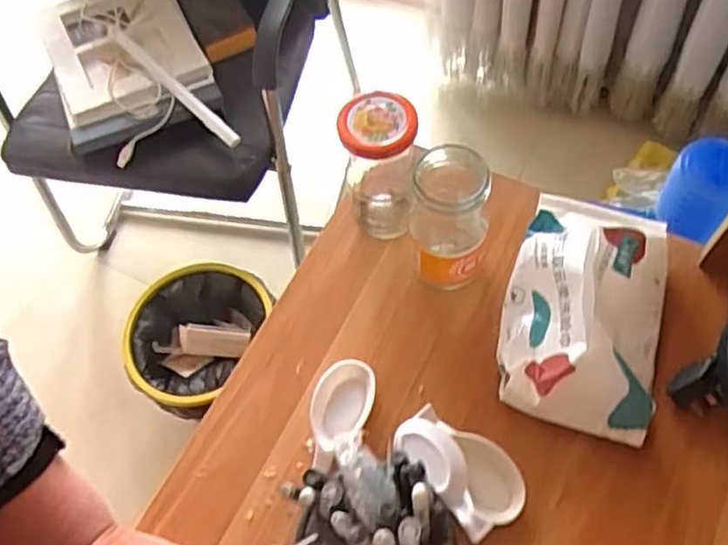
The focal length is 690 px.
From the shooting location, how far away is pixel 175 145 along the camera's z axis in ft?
3.482

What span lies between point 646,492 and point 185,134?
2.717ft

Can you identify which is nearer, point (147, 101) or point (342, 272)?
point (342, 272)

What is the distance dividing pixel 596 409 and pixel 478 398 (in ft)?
0.277

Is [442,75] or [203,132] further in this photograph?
[442,75]

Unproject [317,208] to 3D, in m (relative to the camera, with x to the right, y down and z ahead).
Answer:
(-0.122, -0.170, 1.820)

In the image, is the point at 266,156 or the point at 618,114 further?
the point at 618,114

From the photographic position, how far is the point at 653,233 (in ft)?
1.731

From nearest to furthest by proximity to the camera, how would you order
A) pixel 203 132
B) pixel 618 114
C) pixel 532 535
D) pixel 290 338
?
pixel 532 535 < pixel 290 338 < pixel 203 132 < pixel 618 114

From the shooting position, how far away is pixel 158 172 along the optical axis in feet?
3.516

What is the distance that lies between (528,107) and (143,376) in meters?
1.069

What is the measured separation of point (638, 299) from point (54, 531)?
427 mm

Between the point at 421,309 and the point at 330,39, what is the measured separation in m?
0.958

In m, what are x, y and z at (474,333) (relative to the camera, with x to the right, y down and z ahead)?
(0.088, 0.048, 0.548)

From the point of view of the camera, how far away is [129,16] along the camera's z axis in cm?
117.9

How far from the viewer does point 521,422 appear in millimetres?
502

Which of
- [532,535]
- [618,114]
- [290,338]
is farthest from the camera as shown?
[618,114]

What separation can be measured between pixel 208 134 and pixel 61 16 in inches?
15.00

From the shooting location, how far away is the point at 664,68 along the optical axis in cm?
144.3

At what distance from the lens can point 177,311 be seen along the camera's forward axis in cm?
113.7

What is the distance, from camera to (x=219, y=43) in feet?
3.925

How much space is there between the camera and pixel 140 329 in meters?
1.117

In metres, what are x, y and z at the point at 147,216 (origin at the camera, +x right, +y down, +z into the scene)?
(-0.479, -0.125, 1.543)
